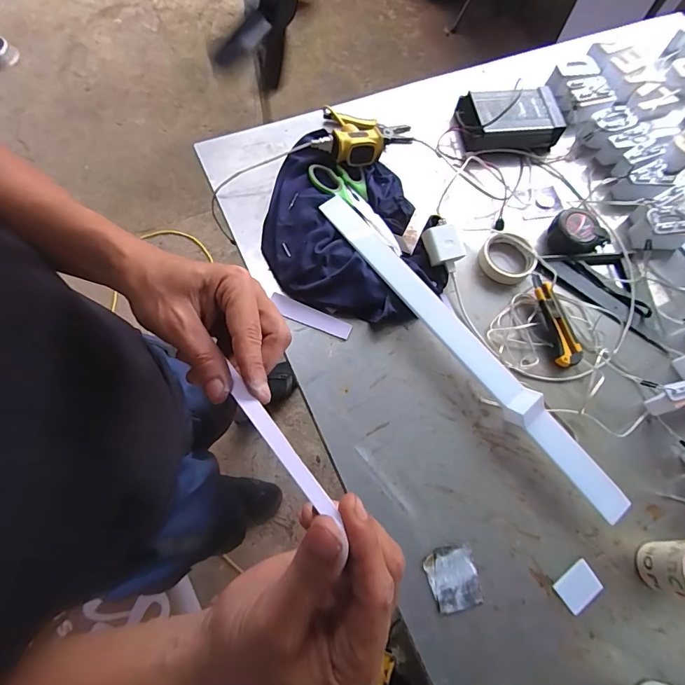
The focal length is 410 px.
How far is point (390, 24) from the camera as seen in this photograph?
223.1 centimetres

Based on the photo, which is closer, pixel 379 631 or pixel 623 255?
pixel 379 631

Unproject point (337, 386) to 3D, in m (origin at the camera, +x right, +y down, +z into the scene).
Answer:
(-0.007, 0.067, 0.622)

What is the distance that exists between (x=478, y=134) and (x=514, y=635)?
0.802 metres

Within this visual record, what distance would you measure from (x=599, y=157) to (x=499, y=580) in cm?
79.1

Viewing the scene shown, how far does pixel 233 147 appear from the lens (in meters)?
0.764

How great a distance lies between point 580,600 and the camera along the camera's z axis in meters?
0.519

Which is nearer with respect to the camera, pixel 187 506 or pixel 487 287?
pixel 187 506

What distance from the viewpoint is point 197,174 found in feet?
5.877

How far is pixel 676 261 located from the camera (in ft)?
2.436

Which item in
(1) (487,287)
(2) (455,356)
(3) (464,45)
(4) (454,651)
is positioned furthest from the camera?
(3) (464,45)

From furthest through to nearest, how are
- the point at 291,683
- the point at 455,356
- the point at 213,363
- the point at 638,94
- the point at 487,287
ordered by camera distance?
1. the point at 638,94
2. the point at 487,287
3. the point at 455,356
4. the point at 213,363
5. the point at 291,683

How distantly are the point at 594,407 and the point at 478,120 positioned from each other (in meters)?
0.557

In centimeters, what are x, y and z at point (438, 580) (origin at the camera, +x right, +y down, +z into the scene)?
(12.1, 30.0, 51.4)

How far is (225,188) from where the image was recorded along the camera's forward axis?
2.351 ft

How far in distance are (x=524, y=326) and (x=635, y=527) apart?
319 mm

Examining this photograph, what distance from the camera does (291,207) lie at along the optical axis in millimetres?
682

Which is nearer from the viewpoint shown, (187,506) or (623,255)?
(187,506)

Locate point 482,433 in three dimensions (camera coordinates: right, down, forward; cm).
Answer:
(20.3, 13.2, 59.1)

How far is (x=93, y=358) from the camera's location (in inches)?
11.81

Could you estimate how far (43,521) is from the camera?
0.241m

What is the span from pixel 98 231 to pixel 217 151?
54.1 cm

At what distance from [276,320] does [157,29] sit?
2.655 metres
